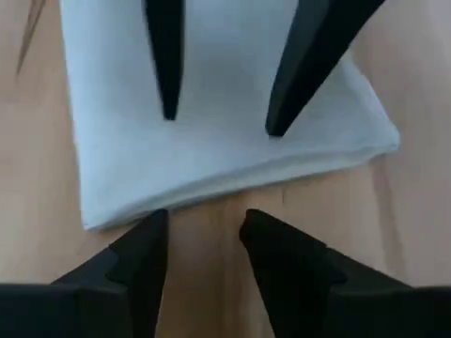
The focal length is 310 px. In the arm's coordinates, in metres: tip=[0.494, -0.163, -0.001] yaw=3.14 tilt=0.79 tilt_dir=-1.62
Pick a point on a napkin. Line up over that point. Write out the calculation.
Napkin: pixel (225, 122)
Spot straight below the gripper: (209, 225)
Error right in the image ≈ 0.007 m
Error up in the image ≈ 0.039 m
Image right, in the arm's axes = (cos(yaw), sin(yaw)) = (cos(3.14), sin(3.14)) = (-1.000, 0.002)
Image up, in the arm's axes = (-sin(yaw), cos(yaw)) = (-0.002, -1.000)
Move = error right × image right + error up × image up = 0.007 × (-1.000, 0.002) + 0.039 × (-0.002, -1.000) = (-0.007, -0.039) m
New position = tip + move = (0.494, -0.163) + (-0.007, -0.039) = (0.487, -0.202) m
Distance to move = √((-0.007)² + (-0.039)²) = 0.040 m
Lined up already (within 0.02 m)? 0.040 ≥ 0.02, so no
